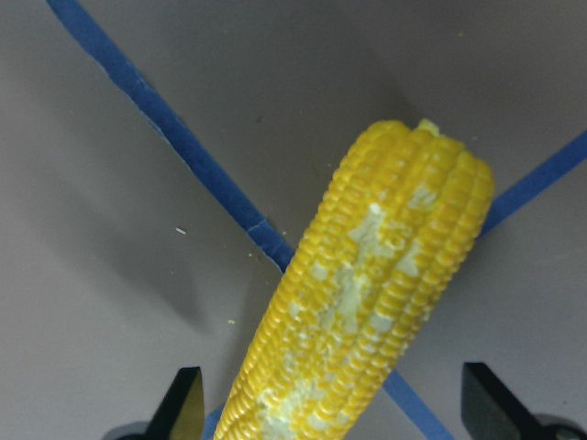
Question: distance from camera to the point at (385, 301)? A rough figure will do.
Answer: about 13 cm

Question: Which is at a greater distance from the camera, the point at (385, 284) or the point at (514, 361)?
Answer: the point at (514, 361)

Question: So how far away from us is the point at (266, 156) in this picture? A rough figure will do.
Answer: about 17 cm

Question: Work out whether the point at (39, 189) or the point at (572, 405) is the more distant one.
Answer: the point at (572, 405)

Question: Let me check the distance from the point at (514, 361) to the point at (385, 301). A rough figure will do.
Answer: about 10 cm

